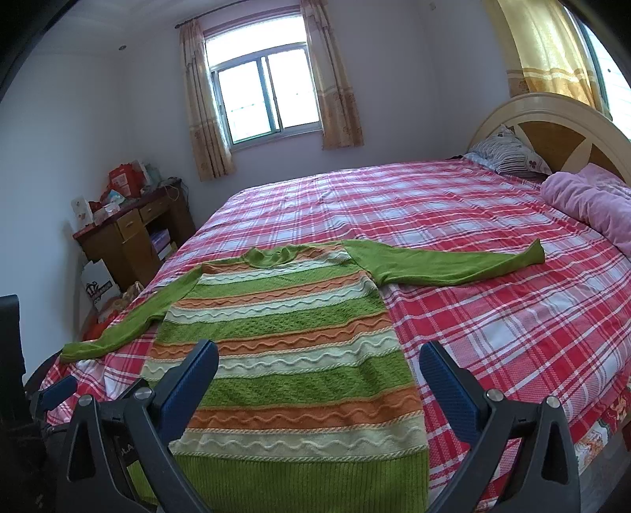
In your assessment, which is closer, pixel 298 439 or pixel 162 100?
pixel 298 439

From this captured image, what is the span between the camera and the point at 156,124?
1773 millimetres

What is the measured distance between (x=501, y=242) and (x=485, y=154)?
1.092 metres

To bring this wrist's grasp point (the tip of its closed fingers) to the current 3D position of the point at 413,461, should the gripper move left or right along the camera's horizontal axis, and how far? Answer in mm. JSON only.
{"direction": "right", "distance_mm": 96}

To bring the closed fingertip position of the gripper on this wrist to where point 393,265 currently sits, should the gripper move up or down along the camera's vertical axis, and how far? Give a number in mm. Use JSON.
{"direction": "up", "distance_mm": 48}

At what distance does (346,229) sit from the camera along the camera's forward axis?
0.628m

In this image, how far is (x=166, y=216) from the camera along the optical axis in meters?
1.947

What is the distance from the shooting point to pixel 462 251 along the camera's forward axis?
1.489 ft

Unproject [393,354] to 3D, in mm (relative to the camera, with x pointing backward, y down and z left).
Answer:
(-286, 106, -98)

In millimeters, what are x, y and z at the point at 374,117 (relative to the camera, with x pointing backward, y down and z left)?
(-1968, -1507, -569)

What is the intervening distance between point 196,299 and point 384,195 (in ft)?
2.383

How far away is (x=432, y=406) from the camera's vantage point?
21.8 cm

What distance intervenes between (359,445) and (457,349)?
0.562ft

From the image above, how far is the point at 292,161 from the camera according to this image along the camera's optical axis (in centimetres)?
216.9

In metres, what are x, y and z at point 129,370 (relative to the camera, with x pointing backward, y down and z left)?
(-0.315, 0.179, 0.338)

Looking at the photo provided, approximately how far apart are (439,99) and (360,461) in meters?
2.892

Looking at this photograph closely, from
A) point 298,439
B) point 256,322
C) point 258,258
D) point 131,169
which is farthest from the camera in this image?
point 131,169

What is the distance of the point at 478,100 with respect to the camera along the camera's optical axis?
130.1 cm

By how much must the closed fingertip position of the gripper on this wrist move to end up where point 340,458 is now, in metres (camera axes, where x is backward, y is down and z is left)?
(-0.066, 0.156, -0.024)

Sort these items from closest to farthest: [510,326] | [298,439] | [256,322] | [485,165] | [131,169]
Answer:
[298,439] → [510,326] → [256,322] → [485,165] → [131,169]

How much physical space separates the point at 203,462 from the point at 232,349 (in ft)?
0.583

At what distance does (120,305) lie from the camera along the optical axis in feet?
4.105

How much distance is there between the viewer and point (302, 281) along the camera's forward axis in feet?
1.515

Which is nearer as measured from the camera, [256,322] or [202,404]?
[202,404]

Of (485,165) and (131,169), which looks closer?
(485,165)

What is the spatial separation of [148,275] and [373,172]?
5.665 feet

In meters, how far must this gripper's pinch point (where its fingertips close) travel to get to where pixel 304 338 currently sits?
0.216
